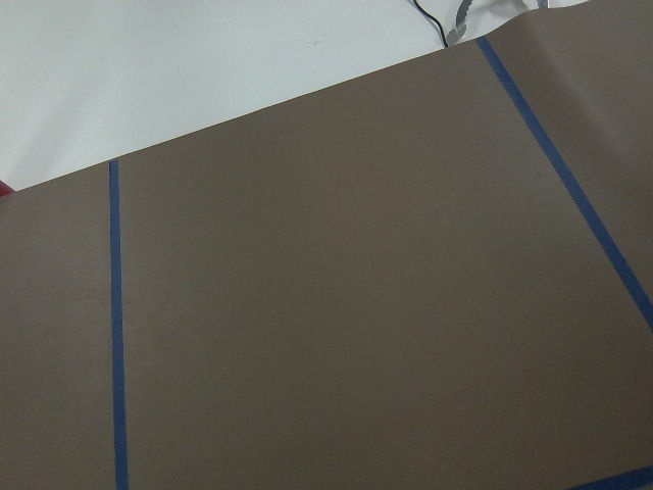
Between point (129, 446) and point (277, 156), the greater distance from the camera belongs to point (277, 156).
